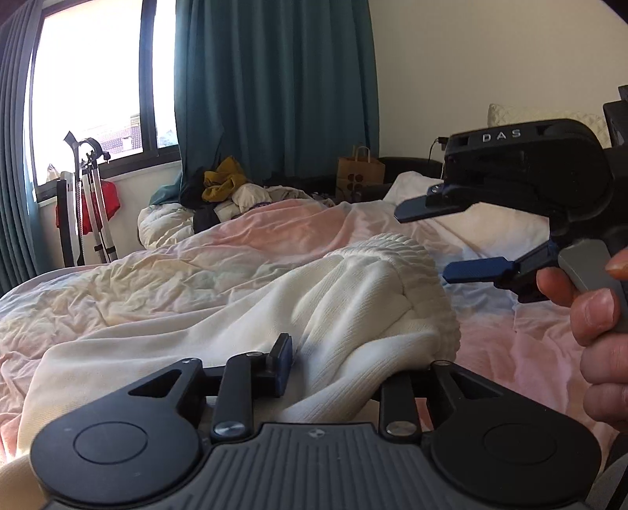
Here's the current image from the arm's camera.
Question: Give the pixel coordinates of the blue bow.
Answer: blue bow not found

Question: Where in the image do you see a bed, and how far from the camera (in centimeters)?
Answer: [157, 270], 49.4 cm

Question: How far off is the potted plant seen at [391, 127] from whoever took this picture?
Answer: no potted plant in view

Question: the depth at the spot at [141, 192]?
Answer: 139.6 cm

